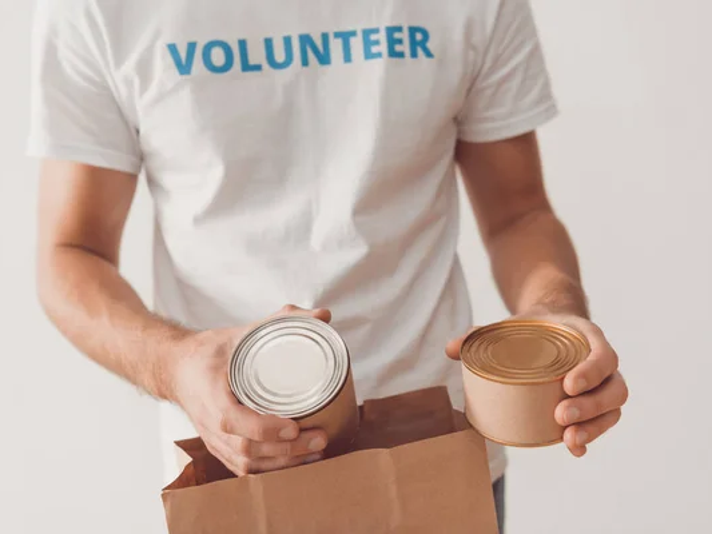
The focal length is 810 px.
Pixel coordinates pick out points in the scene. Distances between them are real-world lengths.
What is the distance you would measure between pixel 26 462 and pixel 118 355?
838mm

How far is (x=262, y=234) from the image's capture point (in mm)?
888

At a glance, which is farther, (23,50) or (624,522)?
(624,522)

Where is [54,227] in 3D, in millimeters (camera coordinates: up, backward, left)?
(45, -921, 342)

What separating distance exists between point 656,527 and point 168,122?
4.15 feet

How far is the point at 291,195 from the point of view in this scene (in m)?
0.89

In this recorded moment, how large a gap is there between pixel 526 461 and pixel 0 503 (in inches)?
39.6

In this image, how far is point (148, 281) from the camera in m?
1.45

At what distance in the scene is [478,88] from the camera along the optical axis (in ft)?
3.09

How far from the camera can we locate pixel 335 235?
2.91ft

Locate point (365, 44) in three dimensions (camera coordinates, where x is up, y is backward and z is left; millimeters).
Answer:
(238, -869, -10)

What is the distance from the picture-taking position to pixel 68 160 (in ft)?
2.92

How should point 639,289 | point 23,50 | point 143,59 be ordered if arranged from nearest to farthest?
point 143,59
point 23,50
point 639,289

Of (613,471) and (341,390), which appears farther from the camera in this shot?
(613,471)

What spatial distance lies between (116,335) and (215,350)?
0.73ft

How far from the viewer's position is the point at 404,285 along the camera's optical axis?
0.93 meters

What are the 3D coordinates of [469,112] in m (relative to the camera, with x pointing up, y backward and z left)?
(0.18, -0.97, -0.14)

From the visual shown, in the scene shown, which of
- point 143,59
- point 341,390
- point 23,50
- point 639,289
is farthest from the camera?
point 639,289

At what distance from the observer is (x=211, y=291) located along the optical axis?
3.04 ft

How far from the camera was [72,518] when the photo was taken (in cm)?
154

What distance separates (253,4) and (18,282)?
825 mm

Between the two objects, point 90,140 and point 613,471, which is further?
point 613,471

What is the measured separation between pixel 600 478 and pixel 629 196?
0.56 metres
